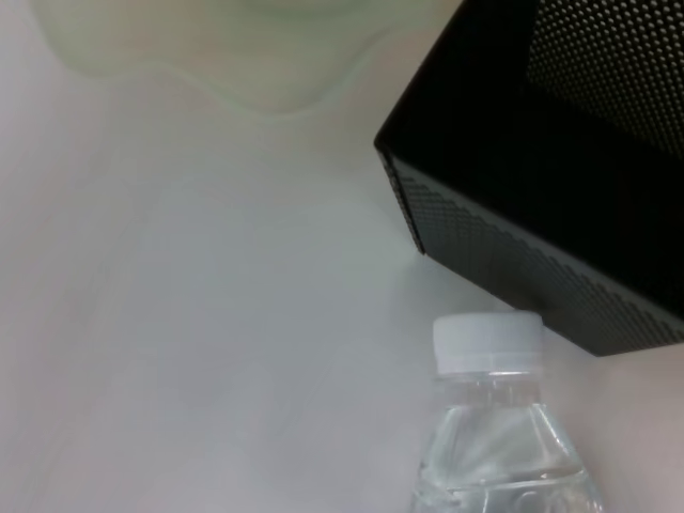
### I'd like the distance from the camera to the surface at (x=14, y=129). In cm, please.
~27.8 centimeters

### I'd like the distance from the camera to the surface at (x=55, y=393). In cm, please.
~24.9 centimeters

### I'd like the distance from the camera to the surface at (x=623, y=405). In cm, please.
~21.1 centimeters

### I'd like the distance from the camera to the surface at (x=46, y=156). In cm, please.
~27.2 centimeters

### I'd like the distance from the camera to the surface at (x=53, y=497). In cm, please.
~24.1 centimeters

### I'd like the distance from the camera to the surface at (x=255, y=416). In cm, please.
~23.2 centimeters

